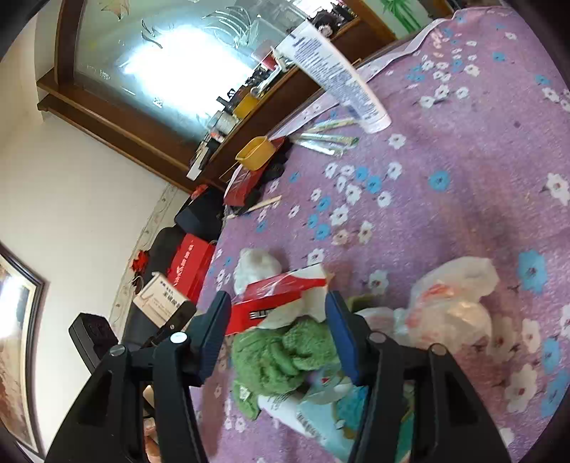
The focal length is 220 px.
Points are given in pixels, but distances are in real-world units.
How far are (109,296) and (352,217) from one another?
1.589 m

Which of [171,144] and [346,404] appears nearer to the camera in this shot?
[346,404]

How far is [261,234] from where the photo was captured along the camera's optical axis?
13.35 inches

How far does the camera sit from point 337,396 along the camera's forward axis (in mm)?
91

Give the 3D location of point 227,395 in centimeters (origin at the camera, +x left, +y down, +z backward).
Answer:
(6.0, 19.2, -21.2)

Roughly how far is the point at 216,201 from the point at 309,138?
996 millimetres

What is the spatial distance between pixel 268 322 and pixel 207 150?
1.068 metres

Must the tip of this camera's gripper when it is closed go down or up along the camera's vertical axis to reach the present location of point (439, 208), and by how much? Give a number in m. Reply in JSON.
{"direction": "up", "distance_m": 0.058}

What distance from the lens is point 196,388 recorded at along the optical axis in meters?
0.273

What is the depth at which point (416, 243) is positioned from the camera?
0.447ft

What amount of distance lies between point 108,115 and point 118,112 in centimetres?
7.3

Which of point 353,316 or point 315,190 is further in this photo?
point 315,190

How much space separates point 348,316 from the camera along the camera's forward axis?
0.300 feet

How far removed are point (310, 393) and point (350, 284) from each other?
93mm

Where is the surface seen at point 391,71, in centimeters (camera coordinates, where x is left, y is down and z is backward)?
(-19.7, -28.8, -25.6)

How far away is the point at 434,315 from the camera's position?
0.218ft

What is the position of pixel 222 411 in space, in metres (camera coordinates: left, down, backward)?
(0.067, 0.215, -0.203)

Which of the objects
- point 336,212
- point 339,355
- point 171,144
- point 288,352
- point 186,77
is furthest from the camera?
point 171,144

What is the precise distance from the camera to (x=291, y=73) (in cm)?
54.4

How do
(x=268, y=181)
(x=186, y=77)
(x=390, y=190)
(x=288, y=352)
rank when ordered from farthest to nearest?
(x=186, y=77), (x=268, y=181), (x=390, y=190), (x=288, y=352)

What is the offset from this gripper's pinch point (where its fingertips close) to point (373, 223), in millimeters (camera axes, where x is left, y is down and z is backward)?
(-83, -50, -50)

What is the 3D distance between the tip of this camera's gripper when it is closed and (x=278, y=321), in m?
0.016

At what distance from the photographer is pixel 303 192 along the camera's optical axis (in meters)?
0.301

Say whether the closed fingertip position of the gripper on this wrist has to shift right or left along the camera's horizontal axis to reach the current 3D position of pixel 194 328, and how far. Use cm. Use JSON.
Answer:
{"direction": "left", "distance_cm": 3.6}

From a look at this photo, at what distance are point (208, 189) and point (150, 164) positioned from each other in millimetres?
507

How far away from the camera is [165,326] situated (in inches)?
7.76
